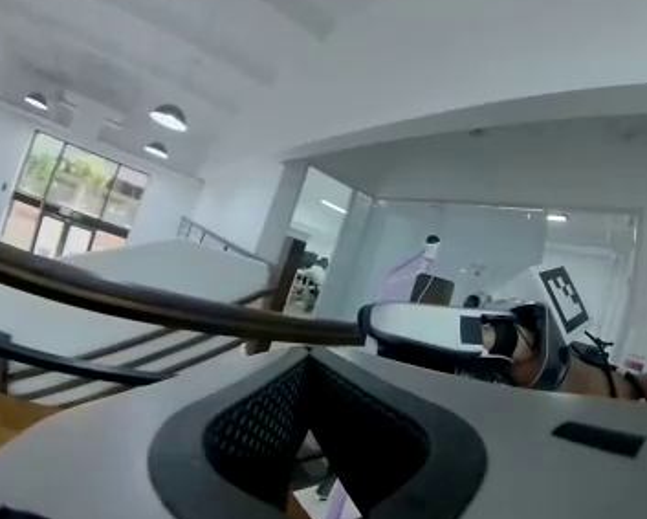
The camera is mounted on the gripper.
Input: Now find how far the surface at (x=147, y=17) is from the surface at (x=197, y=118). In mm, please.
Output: It's about 2660 millimeters.
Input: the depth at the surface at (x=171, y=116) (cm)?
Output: Depth: 309.8 centimeters.
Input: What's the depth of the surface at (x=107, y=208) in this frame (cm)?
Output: Maybe 613.0 centimeters.
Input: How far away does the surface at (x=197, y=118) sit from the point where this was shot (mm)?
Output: The depth is 5309 millimeters.
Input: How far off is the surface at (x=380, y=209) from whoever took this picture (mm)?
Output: Estimated at 4401 millimeters.
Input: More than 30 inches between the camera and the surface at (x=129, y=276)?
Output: Yes
